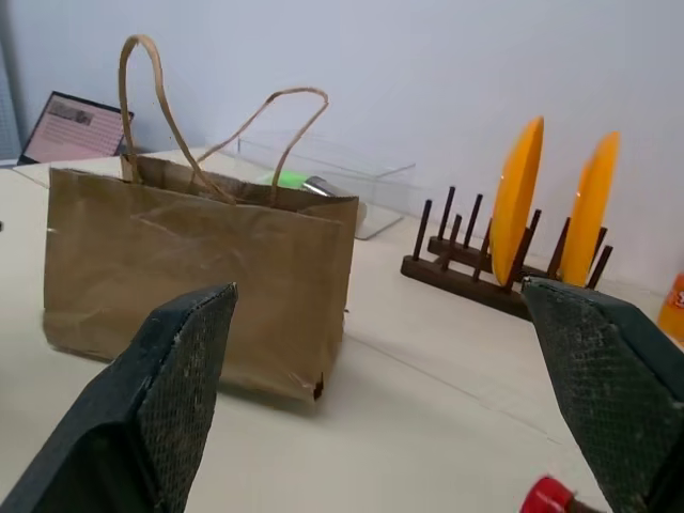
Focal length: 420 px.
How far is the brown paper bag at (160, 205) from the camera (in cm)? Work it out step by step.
Actual size ≈ 19.7 cm
Edges: (50, 183), (352, 244)
Apparent size = √((352 - 50)² + (244 - 183)²) = 308 px
Distance = focal length · actual size / apparent size = 420 · 19.7 / 308 = 26.9 cm
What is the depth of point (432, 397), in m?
0.318
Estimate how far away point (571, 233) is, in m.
0.406
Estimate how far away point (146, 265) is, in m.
0.266
